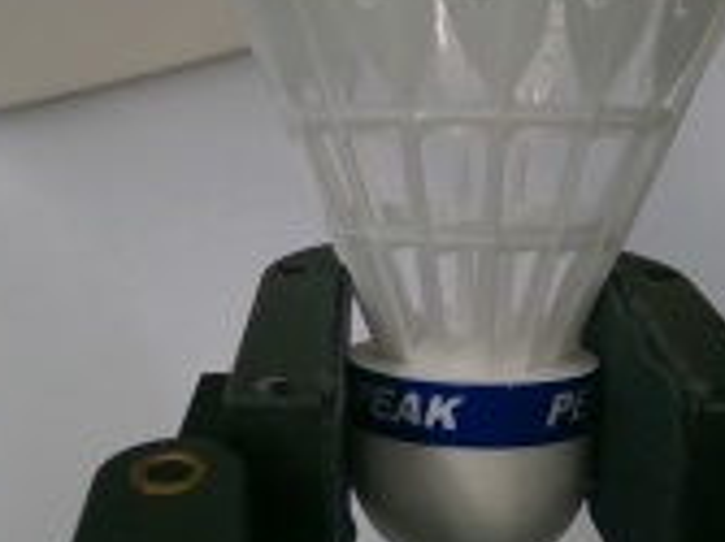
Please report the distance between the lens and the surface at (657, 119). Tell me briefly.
78 millimetres from the camera.

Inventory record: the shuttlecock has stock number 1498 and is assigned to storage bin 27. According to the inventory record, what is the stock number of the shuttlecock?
The stock number of the shuttlecock is 1498.

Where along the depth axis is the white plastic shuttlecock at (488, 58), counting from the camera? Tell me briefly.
Depth: 73 millimetres.

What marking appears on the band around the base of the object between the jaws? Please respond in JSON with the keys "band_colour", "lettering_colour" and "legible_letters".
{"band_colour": "blue", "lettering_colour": "white", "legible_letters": "PEAK"}

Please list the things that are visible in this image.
The image shows a shuttlecock, the dark jaws of a gripper, a pale surface and a beige area in the upper left corner.

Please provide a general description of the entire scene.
A translucent white shuttlecock is positioned cork-end down between two dark gripper jaws. Behind it is a plain, pale surface, with a beige area in the upper left corner.

